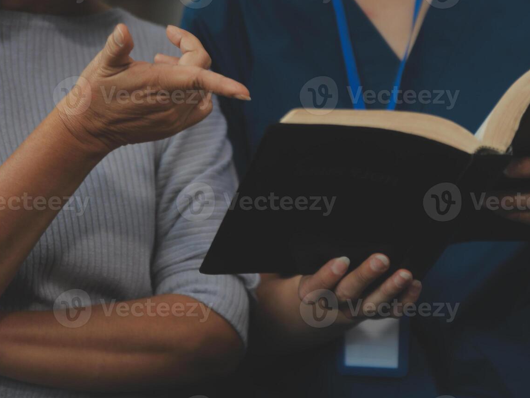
The distance from the camera to the open book @ (399, 176) is 69.4 centimetres.
The real-world width of the id badge is close to 5.7 centimetres.
The id badge has a depth from the camera of 85.2 centimetres.
